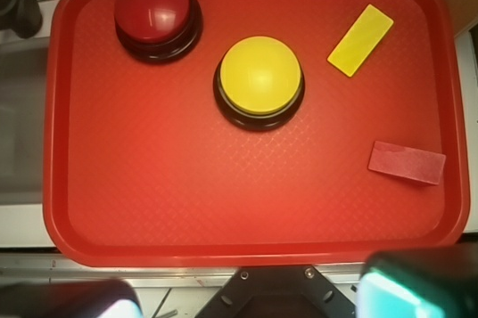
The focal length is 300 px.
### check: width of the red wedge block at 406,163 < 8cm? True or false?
true

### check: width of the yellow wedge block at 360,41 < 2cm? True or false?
false

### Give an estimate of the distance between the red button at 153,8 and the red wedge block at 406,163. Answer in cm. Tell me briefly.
Approximately 28.2cm.

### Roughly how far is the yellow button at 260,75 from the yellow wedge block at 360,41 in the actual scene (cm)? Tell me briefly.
Roughly 11.4cm in a straight line.

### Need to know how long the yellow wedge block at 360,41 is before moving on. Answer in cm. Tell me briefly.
around 6.8cm

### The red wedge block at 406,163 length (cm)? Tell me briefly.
6.8cm.

